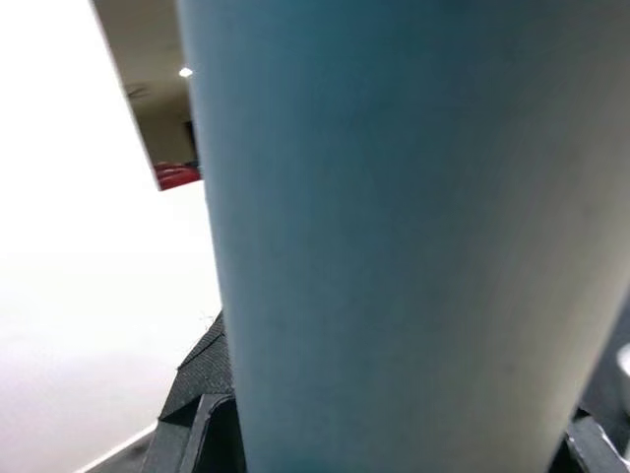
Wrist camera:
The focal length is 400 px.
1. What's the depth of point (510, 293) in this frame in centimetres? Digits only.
4.7
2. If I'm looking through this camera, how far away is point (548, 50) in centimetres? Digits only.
4.0
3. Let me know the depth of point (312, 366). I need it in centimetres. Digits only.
5.5
